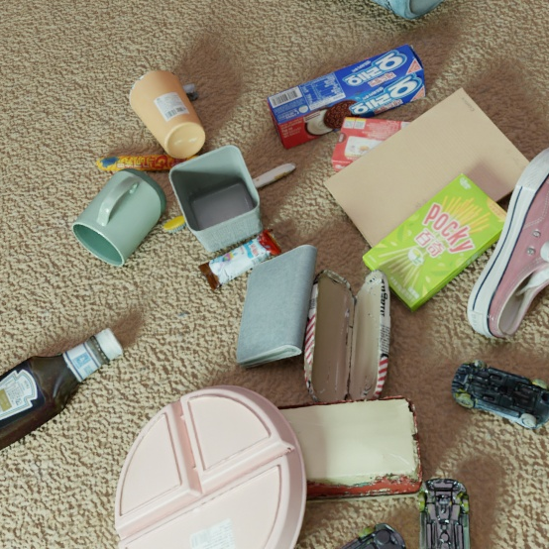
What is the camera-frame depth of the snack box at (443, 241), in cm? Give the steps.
Opposite edges: (389, 285), (491, 199)
True size across the view ≈ 15.4 cm
Size in the image = √((491 - 389)² + (285 - 199)²) = 133 px
Focal length ≈ 910 px
Depth = focal length × true size / size in the image = 910 × 15.4 / 133 = 105.4 cm
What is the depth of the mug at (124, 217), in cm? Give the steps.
Opposite edges: (152, 179), (90, 252)
True size across the view ≈ 12.1 cm
Size in the image = √((152 - 90)² + (252 - 179)²) = 96 px
Depth = focal length × true size / size in the image = 910 × 12.1 / 96 = 114.7 cm
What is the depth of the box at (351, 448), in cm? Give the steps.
Opposite edges: (281, 413), (415, 413)
True size across the view ≈ 13.5 cm
Size in the image = 415 - 281 = 134 px
Depth = focal length × true size / size in the image = 910 × 13.5 / 134 = 91.7 cm
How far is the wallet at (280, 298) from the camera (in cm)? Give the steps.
Opposite edges: (285, 252), (267, 362)
True size across the view ≈ 12.8 cm
Size in the image = √((285 - 267)² + (362 - 252)²) = 111 px
Depth = focal length × true size / size in the image = 910 × 12.8 / 111 = 104.9 cm
